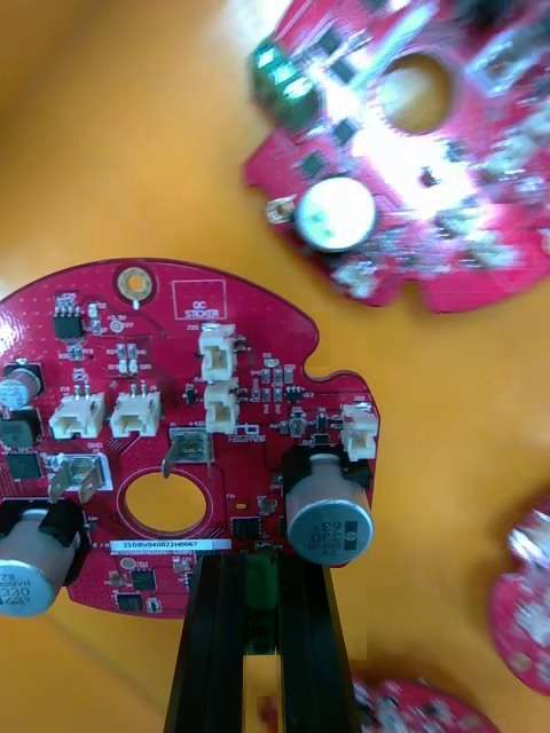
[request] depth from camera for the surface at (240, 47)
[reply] 0.112 metres.
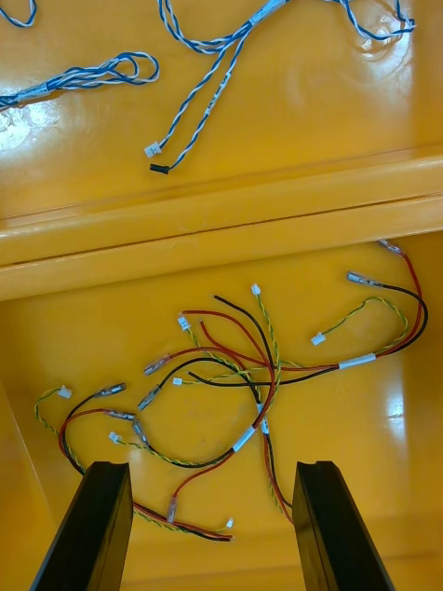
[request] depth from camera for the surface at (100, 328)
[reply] 0.236 metres.
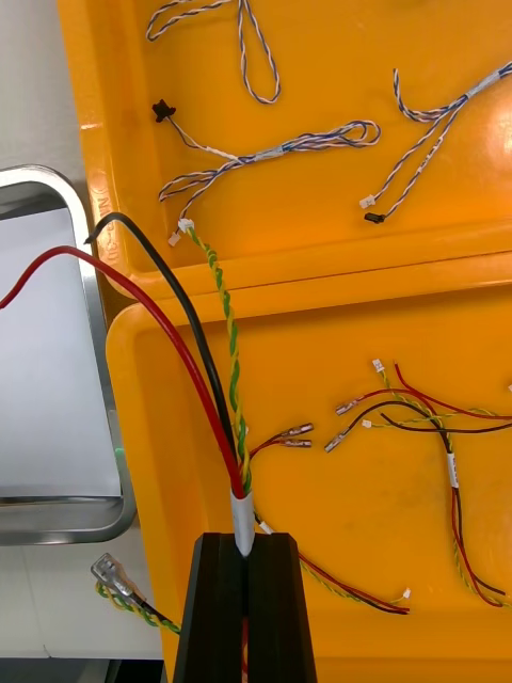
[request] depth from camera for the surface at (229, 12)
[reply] 0.257 metres.
